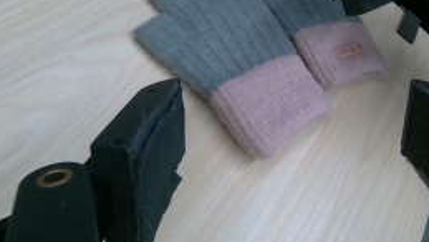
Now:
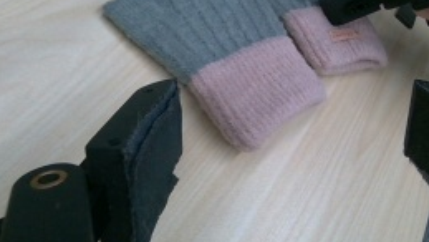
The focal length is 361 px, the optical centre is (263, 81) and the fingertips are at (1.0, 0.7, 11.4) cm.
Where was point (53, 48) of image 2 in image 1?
[93, 69]
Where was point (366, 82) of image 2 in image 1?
[369, 94]
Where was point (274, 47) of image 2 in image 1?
[284, 64]
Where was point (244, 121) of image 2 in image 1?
[258, 132]
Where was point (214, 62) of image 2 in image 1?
[231, 79]
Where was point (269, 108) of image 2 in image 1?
[280, 120]
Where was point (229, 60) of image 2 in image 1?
[244, 77]
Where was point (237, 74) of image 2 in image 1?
[252, 90]
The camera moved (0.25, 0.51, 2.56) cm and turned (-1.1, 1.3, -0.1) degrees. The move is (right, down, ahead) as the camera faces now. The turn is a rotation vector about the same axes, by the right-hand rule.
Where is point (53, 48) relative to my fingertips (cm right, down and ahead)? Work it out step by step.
Match in image 1: (93, 69)
Lens distortion: small
Without the rotation = (93, 69) rotated by (1.1, -1.3, 0.1) degrees = (83, 62)
Shift in x = 83 - 53 = 30 px
Pixels from centre = 83 - 263 = -180 px
Depth = (focal length · move right - pixels from centre · move ahead) / shift = (361 · 0.25 - (-180) · 2.56) / 30 = (90.25 - (-460.8)) / 30 = 551.05 / 30 = 18.4 cm
Right of the camera = (x - centre x) · depth / focal length = (53 - 263) · 18.4 / 361 = -10.7 cm
Down from the camera = (y - centre y) · depth / focal length = (48 - 81) · 18.4 / 361 = -1.7 cm
Offset = (right, down, depth) - fingertips = (-10.7, -1.7, 18.4) - (1.0, 0.7, 11.4) = (-11.7, -2.4, 7.0) cm
Is that point where the fingertips would close? no
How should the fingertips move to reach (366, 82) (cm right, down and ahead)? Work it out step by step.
Match in image 1: (369, 94)
Lens distortion: small
Without the rotation = (369, 94) rotated by (1.1, -1.3, 0.1) degrees = (360, 87)
Shift in x = 360 - 366 = -6 px, too small to triangulate
Depth by eye ≈ 27.9 cm
Right of the camera = (x - centre x) · depth / focal length = (366 - 263) · 27.9 / 361 = 8.0 cm
Down from the camera = (y - centre y) · depth / focal length = (82 - 81) · 27.9 / 361 = 0.1 cm
Offset = (right, down, depth) - fingertips = (8.0, 0.1, 27.9) - (1.0, 0.7, 11.4) = (7.0, -0.6, 16.5) cm
Is that point where the fingertips would close? no
